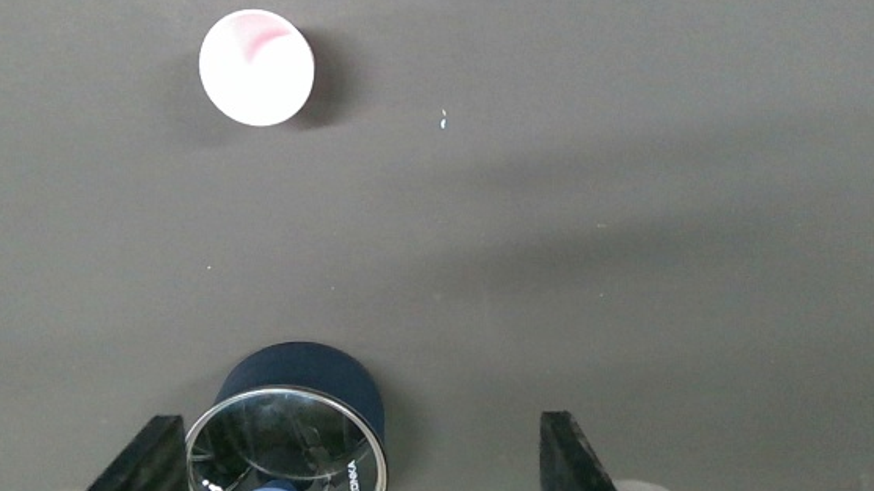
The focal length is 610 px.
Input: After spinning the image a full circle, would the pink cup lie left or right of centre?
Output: left
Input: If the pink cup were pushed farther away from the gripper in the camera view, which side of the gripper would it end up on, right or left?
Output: left
